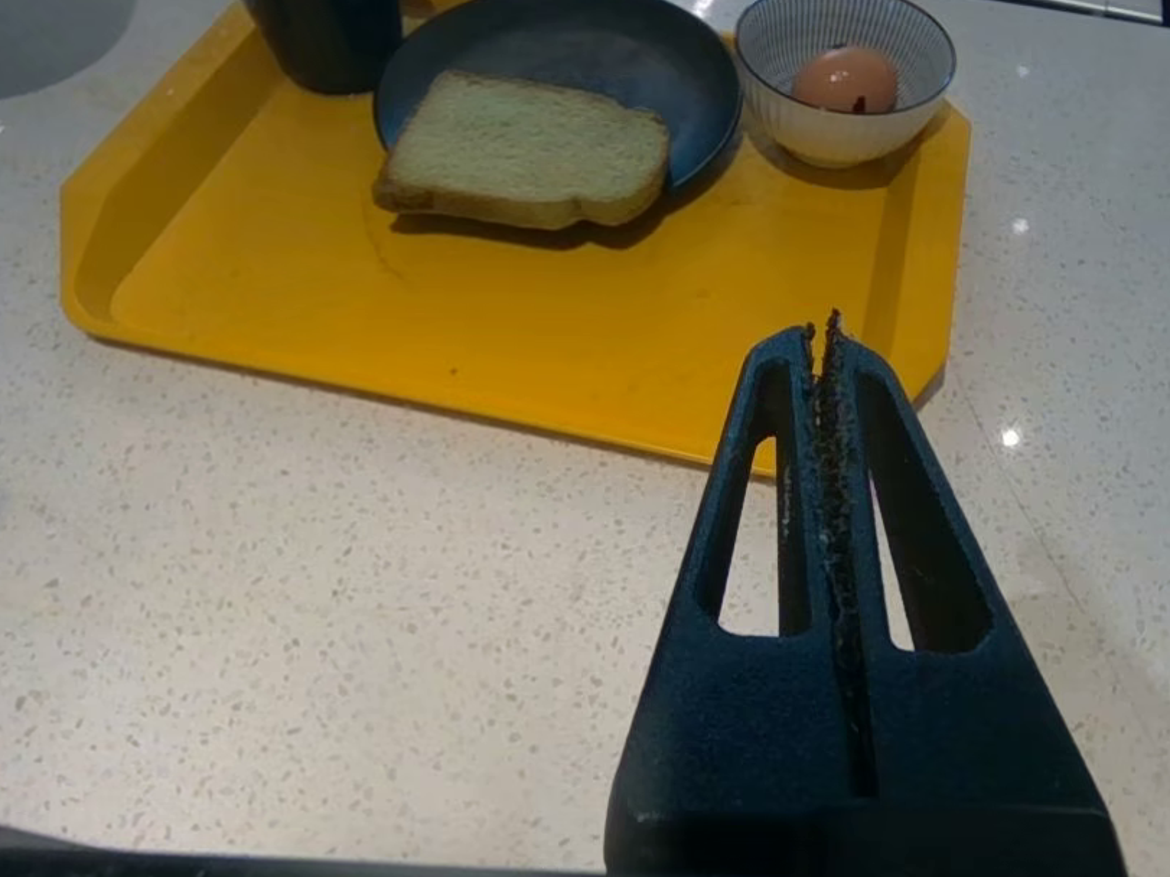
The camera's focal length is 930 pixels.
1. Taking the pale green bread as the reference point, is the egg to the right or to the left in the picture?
Right
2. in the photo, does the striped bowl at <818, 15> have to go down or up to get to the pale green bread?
Down
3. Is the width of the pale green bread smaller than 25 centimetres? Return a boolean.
True
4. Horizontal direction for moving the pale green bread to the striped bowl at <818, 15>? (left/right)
Right
